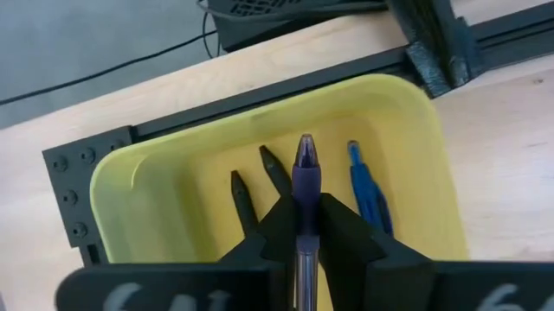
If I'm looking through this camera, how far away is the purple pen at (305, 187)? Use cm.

9 cm

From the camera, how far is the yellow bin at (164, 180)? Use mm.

150 mm

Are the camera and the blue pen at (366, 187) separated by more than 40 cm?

No

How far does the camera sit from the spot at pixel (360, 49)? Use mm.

143 mm

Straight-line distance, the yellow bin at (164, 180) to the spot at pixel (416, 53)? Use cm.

13 cm

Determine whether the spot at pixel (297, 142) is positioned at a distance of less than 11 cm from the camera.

No

